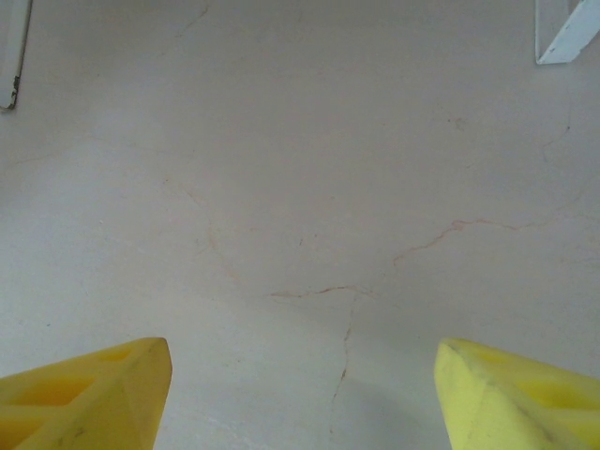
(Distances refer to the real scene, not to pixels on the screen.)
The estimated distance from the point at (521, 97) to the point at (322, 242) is 10.0cm.
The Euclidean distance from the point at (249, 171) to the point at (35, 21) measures 17.3cm.
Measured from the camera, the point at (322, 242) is 16.0cm away.
